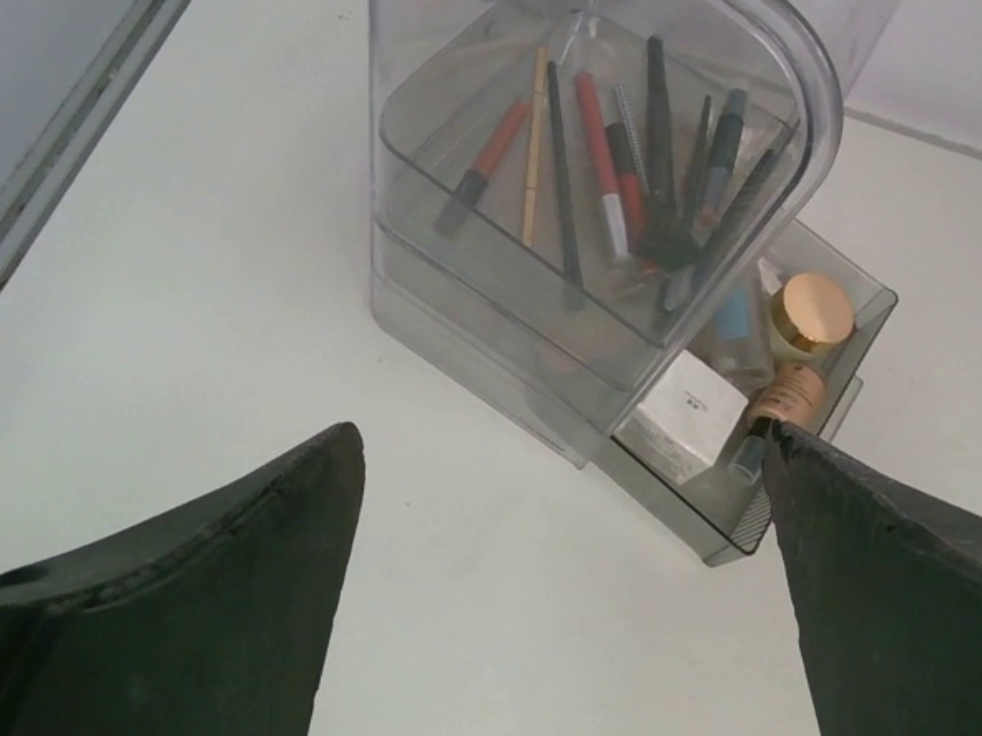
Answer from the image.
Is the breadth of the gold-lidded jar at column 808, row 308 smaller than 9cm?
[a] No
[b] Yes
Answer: b
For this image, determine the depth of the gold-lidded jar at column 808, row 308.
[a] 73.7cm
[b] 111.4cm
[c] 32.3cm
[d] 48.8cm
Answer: d
